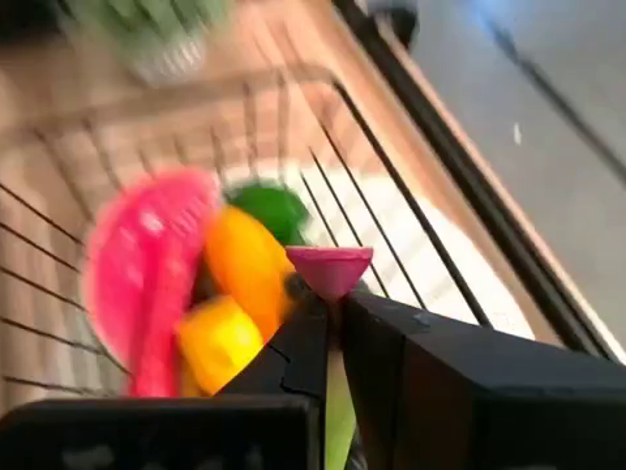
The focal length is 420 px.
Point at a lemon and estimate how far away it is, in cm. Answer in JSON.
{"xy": [211, 341], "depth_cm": 22.5}
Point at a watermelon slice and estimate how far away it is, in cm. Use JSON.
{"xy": [145, 282], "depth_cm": 25.8}
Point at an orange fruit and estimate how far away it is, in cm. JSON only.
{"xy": [247, 266], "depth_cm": 26.2}
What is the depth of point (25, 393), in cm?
28.6
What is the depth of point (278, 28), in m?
0.49
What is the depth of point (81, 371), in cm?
29.6
